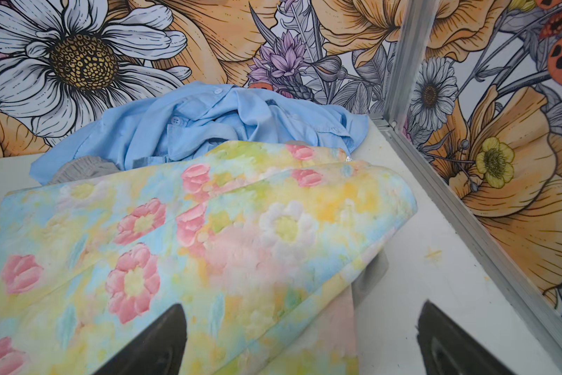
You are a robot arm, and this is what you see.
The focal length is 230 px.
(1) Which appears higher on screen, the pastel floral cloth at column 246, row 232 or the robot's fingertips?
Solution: The pastel floral cloth at column 246, row 232.
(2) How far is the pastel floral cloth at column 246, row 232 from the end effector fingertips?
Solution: 10.9cm.
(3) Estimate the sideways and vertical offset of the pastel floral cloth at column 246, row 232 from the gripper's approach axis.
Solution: 4.3cm left / 3.5cm down.
